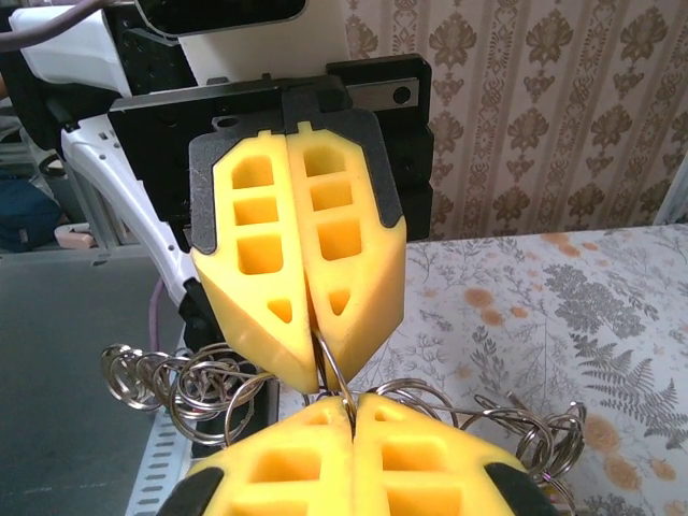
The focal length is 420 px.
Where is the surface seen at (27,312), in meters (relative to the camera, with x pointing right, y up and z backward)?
(-0.445, -0.076, -0.578)

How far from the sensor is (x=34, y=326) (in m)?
0.556

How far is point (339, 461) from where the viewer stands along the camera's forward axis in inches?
2.55

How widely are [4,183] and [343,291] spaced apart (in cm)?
94.1

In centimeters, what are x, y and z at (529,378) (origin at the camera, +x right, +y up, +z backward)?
(20.6, -13.7, -47.2)

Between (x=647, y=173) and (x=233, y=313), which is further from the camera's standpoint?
(x=647, y=173)

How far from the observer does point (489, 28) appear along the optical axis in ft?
1.917

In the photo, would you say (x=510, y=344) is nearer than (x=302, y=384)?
No

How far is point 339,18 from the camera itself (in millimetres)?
131

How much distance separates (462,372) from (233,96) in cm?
43.4

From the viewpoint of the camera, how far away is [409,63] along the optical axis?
5.53 inches

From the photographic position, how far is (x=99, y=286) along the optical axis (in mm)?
620

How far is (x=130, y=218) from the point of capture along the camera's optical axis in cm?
39.4

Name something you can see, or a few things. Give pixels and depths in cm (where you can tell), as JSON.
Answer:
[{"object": "flowered table", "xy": [602, 291], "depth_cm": 58.8}, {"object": "patterned wall", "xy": [538, 97], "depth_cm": 64.9}, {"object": "keyring", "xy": [330, 360]}]

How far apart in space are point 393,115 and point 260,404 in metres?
0.380

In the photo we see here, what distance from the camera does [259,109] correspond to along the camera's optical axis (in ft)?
0.421

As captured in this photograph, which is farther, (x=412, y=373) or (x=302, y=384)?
(x=412, y=373)

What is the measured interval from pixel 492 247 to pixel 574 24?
0.340 meters
